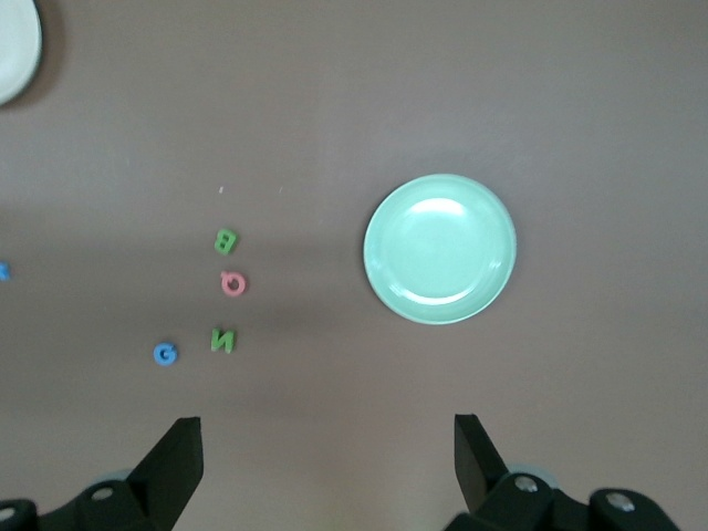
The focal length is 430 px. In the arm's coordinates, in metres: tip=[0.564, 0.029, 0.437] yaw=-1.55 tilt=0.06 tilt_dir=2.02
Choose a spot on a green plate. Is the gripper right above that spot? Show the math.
Green plate: at (440, 237)
Going straight down, the gripper lands at: (361, 266)
Gap right in the picture ≈ 0.109 m
Gap up in the picture ≈ 0.040 m
Picture right, in the arm's axes = (cos(yaw), sin(yaw)) = (cos(-1.55), sin(-1.55)) = (0.021, -1.000)
Picture up, in the arm's axes = (-sin(yaw), cos(yaw)) = (1.000, 0.021)
Move = gap right · picture right + gap up · picture up = 0.109 · (0.021, -1.000) + 0.040 · (1.000, 0.021) = (0.042, -0.108) m
Target = tip + move = (0.564, 0.029) + (0.042, -0.108) = (0.606, -0.079) m
Distance to move = √(0.042² + (-0.108)²) = 0.116 m
Lined up (within 0.02 m)? 0.116 ≥ 0.02, so no
